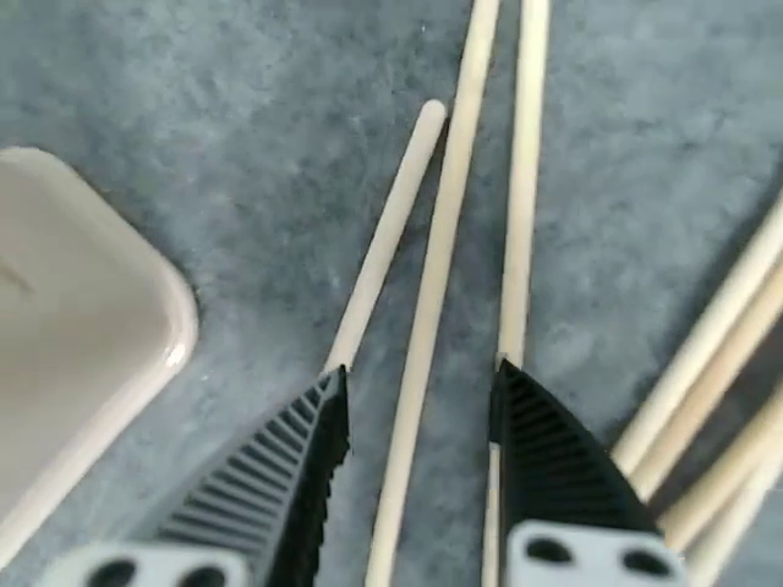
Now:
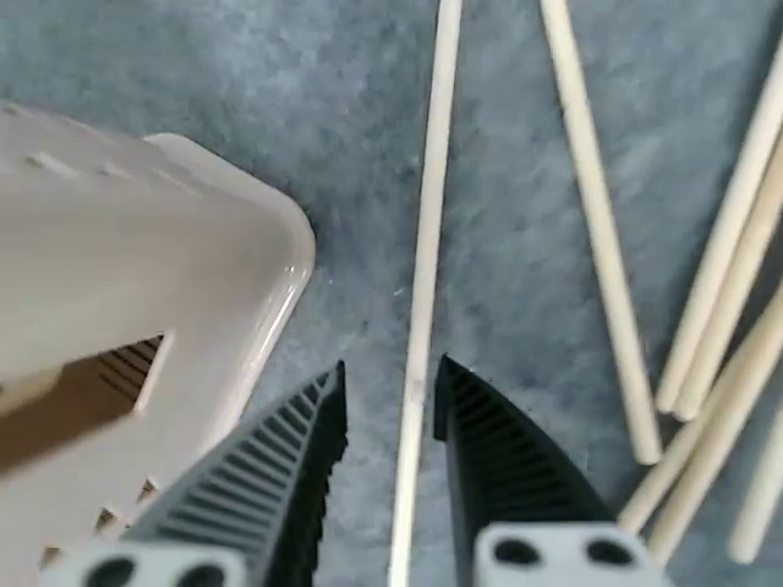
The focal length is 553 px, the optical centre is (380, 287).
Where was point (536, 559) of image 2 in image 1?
on the gripper
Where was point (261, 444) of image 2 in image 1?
on the gripper
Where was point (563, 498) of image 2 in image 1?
on the gripper
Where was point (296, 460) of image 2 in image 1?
on the gripper
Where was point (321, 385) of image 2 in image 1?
on the gripper
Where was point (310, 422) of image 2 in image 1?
on the gripper
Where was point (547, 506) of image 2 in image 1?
on the gripper
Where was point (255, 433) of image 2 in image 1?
on the gripper
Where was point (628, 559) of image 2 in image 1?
on the gripper
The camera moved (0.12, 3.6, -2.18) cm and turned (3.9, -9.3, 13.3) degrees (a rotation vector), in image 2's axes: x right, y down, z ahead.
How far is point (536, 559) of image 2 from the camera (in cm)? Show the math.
In image 1: it moves with the camera, so can't triangulate
Estimated depth ≈ 7.3 cm
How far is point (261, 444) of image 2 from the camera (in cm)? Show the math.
In image 1: it moves with the camera, so can't triangulate
Estimated depth ≈ 9.9 cm
